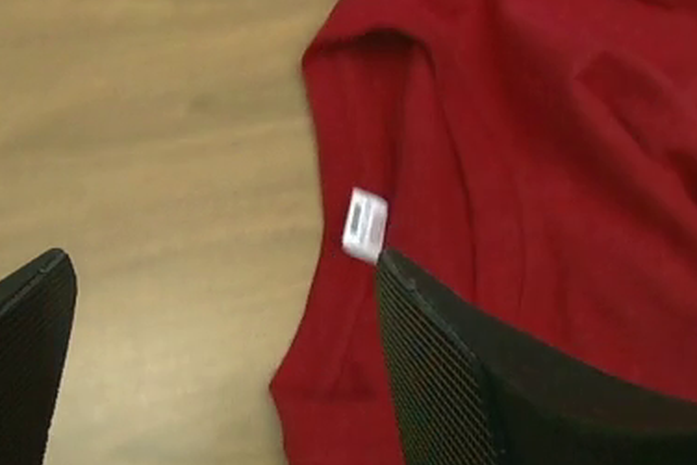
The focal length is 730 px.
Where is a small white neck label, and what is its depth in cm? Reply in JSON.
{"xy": [364, 232], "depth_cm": 30.9}
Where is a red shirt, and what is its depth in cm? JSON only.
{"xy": [577, 80], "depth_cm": 31.7}
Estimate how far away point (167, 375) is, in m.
0.307
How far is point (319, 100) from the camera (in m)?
0.339
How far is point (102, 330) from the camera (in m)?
0.314
